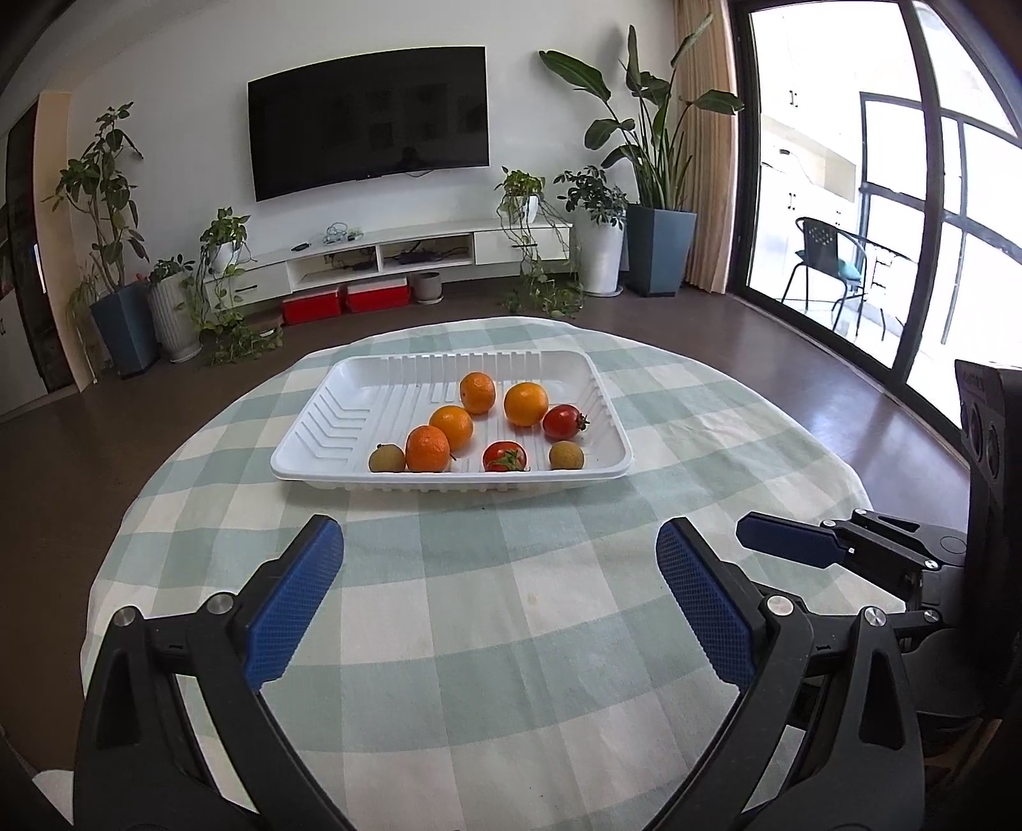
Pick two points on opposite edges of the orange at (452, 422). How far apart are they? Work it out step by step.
True size: about 3.6 cm
Opposite edges: (440, 408), (468, 442)
Size in the image = sqrt((468 - 440)^2 + (442 - 408)^2) = 44 px
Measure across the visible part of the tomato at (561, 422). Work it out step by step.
True size: about 3.4 cm
Opposite edges: (545, 433), (579, 411)
Size in the image = sqrt((579 - 545)^2 + (433 - 411)^2) = 40 px
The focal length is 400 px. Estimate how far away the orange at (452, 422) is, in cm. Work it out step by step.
Depth = focal length * true size / size in the image = 400 * 3.6 / 44 = 32.7 cm
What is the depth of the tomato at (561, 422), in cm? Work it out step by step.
Depth = focal length * true size / size in the image = 400 * 3.4 / 40 = 34.0 cm
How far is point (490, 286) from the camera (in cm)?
227.9
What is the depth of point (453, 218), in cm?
209.7
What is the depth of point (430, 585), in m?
0.220
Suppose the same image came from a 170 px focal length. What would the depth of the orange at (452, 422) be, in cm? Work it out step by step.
Depth = focal length * true size / size in the image = 170 * 3.6 / 44 = 13.9 cm
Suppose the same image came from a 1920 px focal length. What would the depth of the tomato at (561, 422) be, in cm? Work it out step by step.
Depth = focal length * true size / size in the image = 1920 * 3.4 / 40 = 163.2 cm
